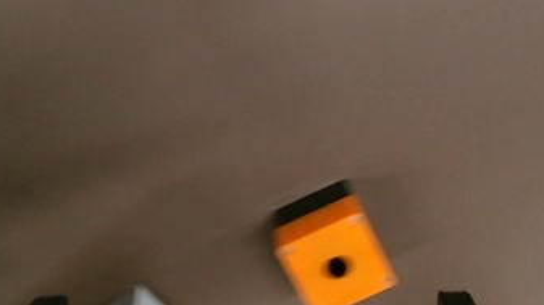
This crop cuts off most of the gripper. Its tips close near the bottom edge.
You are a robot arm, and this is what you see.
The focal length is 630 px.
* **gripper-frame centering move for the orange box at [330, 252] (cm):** right 4.2, down 12.2
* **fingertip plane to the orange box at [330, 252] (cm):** 33.0
